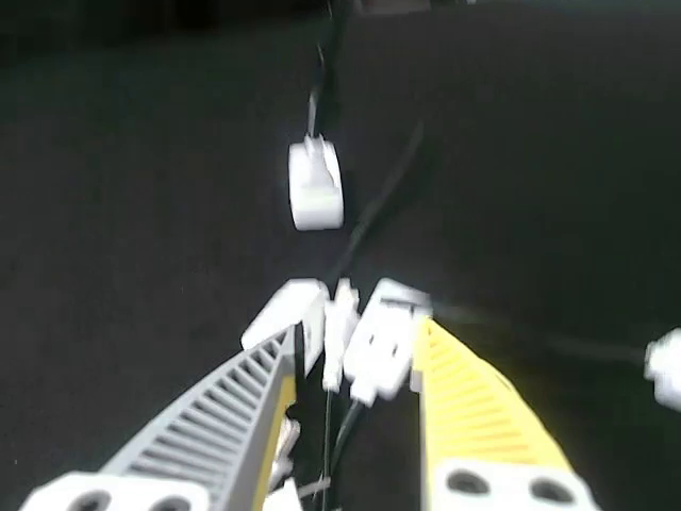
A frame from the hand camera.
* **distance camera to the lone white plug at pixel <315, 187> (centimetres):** 27
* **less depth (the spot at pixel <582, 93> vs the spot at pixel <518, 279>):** spot at pixel <518, 279>
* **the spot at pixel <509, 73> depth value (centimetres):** 32
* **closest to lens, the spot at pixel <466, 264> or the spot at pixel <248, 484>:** spot at pixel <248, 484>
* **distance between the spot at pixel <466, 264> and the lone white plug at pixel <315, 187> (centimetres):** 9
